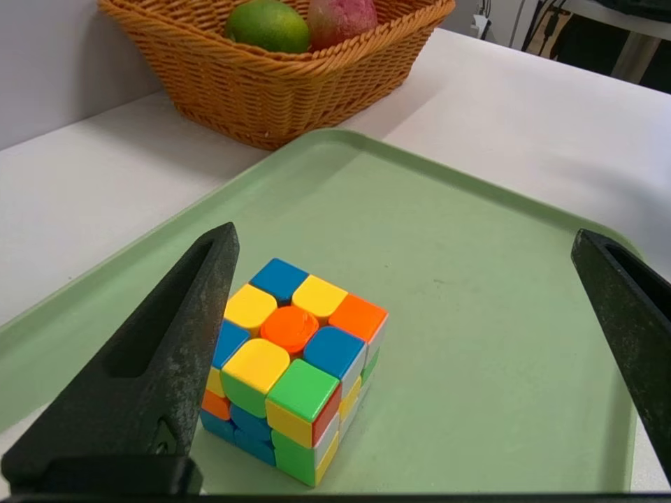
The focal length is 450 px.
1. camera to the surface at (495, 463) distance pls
Around 187 millimetres.
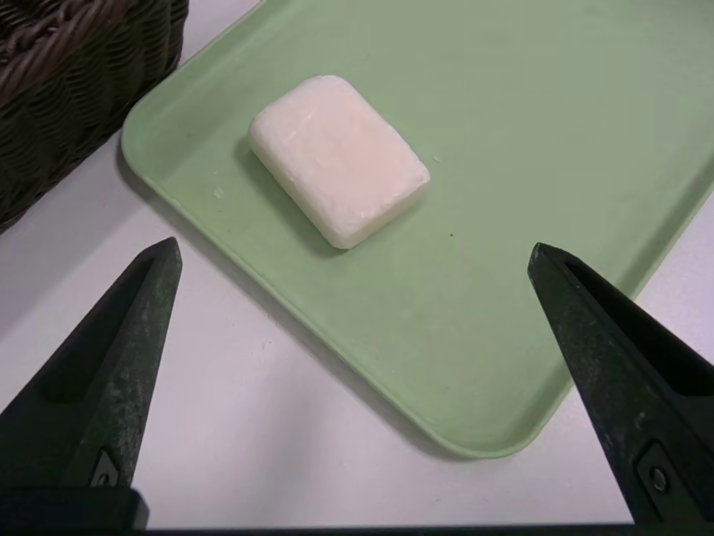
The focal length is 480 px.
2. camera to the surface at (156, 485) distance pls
Around 208 millimetres.
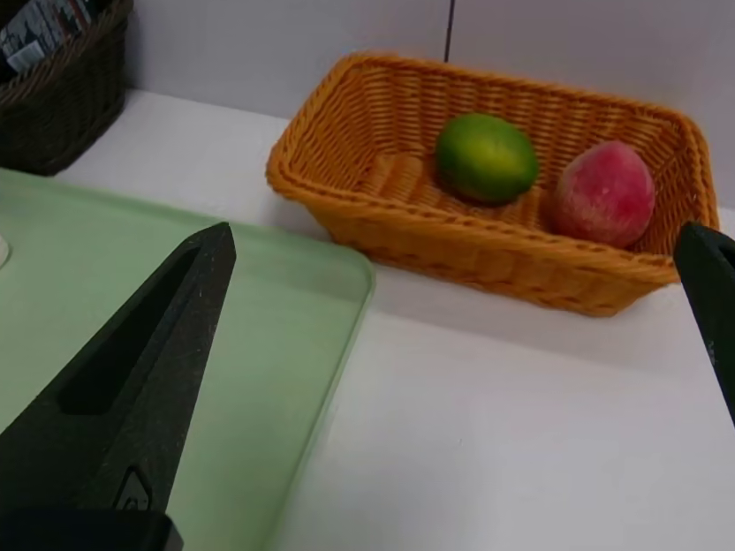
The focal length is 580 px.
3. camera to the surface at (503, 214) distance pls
Around 462 millimetres.
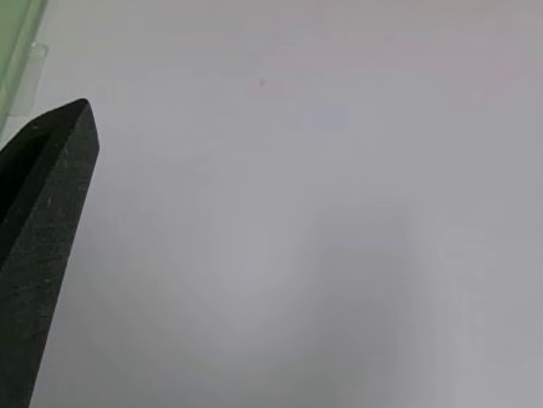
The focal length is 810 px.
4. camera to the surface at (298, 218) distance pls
Around 268 millimetres.
